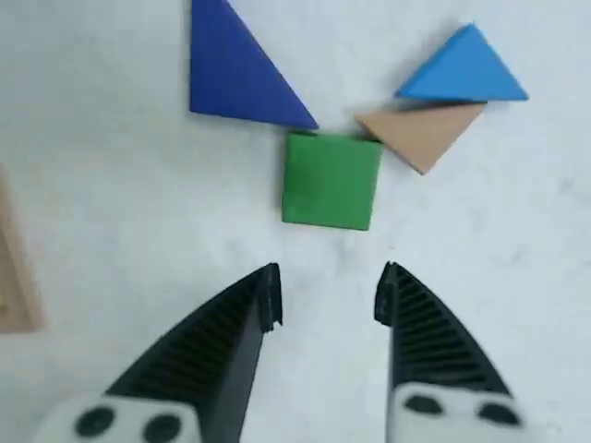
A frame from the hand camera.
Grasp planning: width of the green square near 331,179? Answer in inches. approx. 1.4in
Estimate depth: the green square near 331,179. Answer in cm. approx. 15.8cm
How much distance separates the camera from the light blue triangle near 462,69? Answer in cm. approx. 14.1cm
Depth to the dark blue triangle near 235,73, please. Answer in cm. approx. 14.5cm
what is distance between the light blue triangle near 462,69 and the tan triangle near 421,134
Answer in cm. approx. 2.4cm
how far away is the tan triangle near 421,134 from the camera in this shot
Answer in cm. approx. 15.0cm
